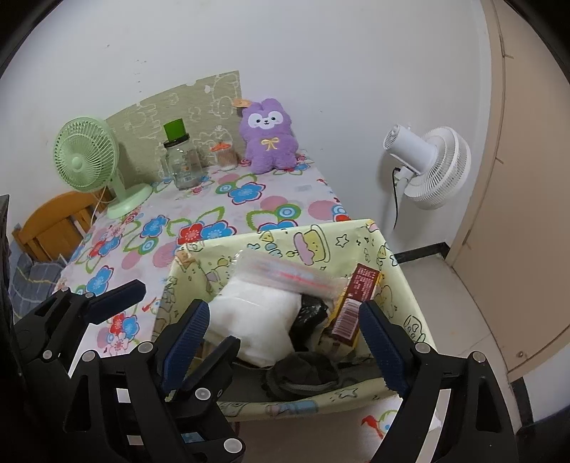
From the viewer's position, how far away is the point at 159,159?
0.590 meters

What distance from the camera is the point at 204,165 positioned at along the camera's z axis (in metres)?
0.634

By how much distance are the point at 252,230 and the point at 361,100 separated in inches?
21.74

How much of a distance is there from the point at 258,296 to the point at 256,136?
44.8 cm

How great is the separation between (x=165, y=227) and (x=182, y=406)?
1.383 feet

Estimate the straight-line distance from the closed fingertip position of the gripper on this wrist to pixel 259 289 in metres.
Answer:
0.060

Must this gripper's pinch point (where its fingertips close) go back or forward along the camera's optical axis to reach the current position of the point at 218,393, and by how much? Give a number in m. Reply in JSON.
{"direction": "back", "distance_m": 0.051}

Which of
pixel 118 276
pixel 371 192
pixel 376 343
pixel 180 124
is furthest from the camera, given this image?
pixel 371 192

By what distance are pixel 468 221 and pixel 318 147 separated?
2.975 feet

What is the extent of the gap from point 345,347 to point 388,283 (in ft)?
0.209

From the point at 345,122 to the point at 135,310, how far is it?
723mm

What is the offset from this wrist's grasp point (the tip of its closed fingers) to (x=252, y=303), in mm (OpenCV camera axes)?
(-25, 10, 36)

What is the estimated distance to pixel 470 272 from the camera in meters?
0.890

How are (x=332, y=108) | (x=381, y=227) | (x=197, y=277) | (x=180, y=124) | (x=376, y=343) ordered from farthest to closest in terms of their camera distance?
(x=381, y=227), (x=332, y=108), (x=180, y=124), (x=197, y=277), (x=376, y=343)

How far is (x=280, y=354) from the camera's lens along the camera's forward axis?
14.4 cm

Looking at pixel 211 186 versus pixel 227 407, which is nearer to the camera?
pixel 227 407

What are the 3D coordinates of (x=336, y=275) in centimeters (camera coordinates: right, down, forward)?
(5.9, 3.5, 23.5)

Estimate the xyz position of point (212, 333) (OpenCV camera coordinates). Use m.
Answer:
(-0.051, 0.066, 0.145)

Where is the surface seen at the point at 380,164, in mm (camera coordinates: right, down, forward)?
(356, -292, 709)

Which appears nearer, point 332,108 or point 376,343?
point 376,343

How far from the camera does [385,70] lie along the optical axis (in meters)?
0.474

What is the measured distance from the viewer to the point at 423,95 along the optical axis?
1.711 feet

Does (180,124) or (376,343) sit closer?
(376,343)

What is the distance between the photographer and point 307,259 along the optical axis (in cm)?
21.7

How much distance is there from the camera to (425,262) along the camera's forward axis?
112.4 centimetres

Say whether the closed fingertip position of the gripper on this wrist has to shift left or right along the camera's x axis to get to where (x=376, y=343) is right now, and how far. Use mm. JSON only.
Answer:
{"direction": "right", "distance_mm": 42}

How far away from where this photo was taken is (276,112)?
50.5 centimetres
